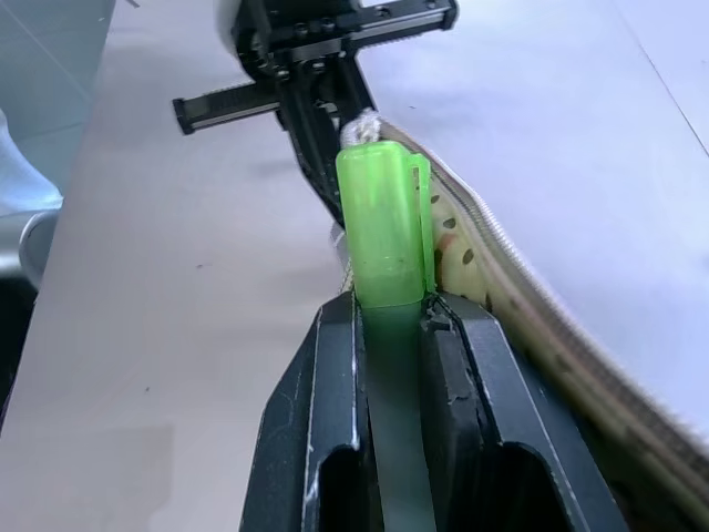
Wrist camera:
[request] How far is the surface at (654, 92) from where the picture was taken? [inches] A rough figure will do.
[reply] I'd estimate 12 in.
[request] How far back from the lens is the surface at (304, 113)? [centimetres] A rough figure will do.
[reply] Maybe 15 cm.
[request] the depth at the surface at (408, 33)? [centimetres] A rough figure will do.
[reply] Approximately 17 cm.
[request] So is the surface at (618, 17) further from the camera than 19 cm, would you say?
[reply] Yes.
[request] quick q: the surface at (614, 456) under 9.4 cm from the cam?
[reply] Yes.
